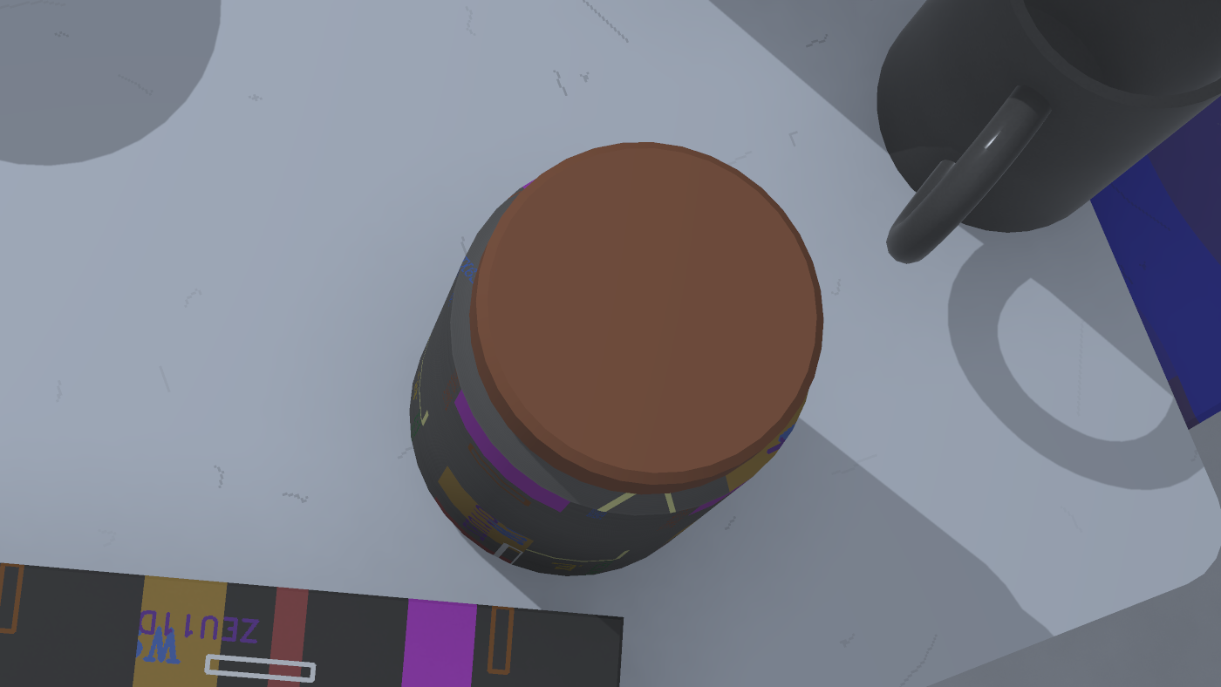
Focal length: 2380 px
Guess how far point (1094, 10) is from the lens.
62 cm
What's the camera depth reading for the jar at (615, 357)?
47 cm
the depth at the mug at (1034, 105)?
53 cm
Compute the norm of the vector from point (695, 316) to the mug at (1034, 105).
11 cm
